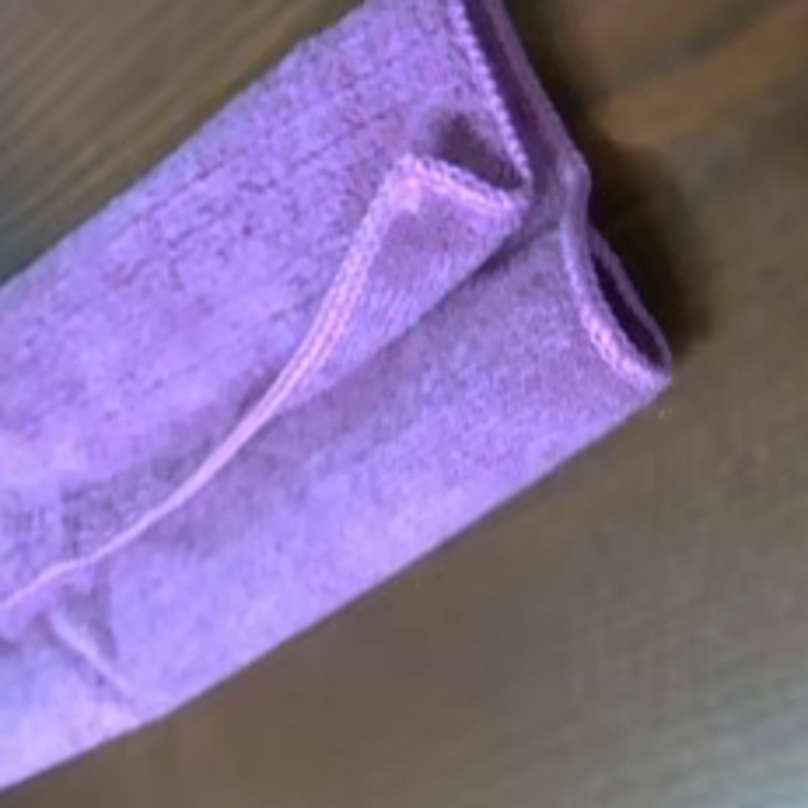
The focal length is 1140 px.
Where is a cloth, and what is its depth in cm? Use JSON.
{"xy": [330, 337], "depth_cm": 21.9}
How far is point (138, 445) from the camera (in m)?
0.26
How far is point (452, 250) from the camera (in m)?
0.20
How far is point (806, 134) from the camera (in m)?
0.19
